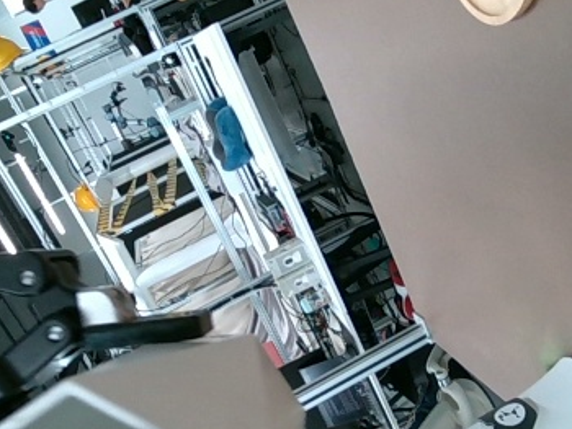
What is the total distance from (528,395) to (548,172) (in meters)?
0.306

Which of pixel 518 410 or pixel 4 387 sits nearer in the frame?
pixel 4 387

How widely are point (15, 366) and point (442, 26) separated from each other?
2.178 feet

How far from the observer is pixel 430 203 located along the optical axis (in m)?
1.064

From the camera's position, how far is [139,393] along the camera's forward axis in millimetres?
159

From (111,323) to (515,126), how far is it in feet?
1.941

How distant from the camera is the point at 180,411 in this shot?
0.513 feet

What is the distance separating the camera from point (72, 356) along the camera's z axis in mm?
223

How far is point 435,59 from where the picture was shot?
81.8 centimetres

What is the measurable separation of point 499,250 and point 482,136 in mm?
191

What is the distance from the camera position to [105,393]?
15.6 cm

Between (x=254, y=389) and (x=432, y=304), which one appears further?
(x=432, y=304)

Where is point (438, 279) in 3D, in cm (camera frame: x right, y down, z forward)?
(29.8, 12.8, 121.8)

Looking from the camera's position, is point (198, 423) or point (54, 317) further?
point (54, 317)

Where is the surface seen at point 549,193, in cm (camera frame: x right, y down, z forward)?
(29.4, -2.3, 69.8)

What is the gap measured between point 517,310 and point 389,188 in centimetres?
40.1

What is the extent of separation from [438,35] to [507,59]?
0.455ft

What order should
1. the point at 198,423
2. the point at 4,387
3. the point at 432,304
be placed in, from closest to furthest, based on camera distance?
the point at 198,423
the point at 4,387
the point at 432,304

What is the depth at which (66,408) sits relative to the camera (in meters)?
0.152

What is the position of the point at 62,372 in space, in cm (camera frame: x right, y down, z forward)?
(-7.9, 5.7, 22.3)

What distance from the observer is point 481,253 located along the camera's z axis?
96.3 cm

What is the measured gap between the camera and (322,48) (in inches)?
48.69

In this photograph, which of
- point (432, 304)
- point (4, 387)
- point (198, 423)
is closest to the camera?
point (198, 423)
